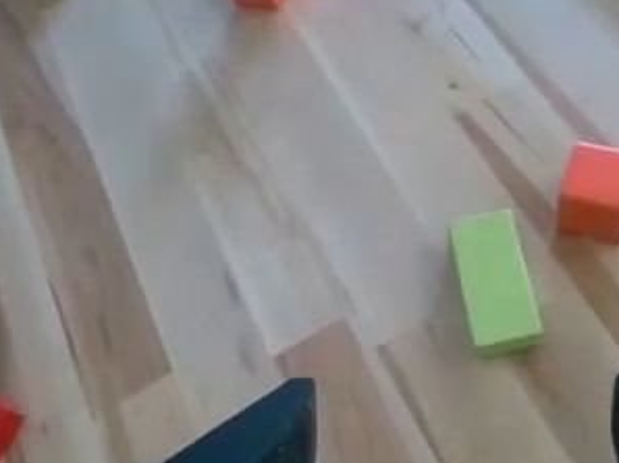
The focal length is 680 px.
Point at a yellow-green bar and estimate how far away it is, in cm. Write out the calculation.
Position in the image: (497, 283)
Edges: (480, 215), (510, 349)
Span in the image = sqrt((510 - 480)^2 + (349 - 215)^2) = 137 px
Physical span: about 6.3 cm
Depth = focal length * physical span / span in the image = 680 * 6.3 / 137 = 31.3 cm
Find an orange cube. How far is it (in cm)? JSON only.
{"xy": [601, 187], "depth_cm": 28.3}
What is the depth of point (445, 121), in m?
0.347
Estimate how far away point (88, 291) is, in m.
0.343
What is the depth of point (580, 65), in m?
0.348
